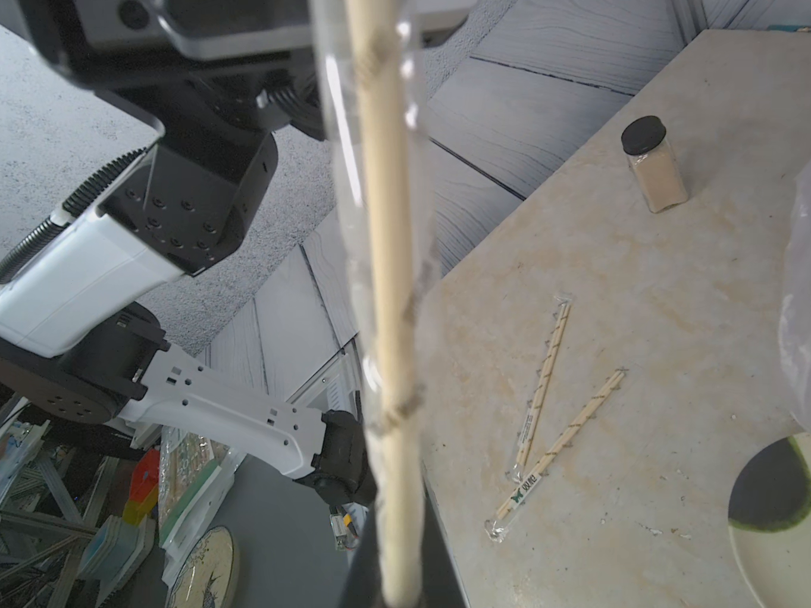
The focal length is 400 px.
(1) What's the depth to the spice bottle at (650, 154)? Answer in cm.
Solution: It's 44 centimeters away.
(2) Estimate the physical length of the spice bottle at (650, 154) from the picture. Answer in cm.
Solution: Best guess, 11 centimeters.
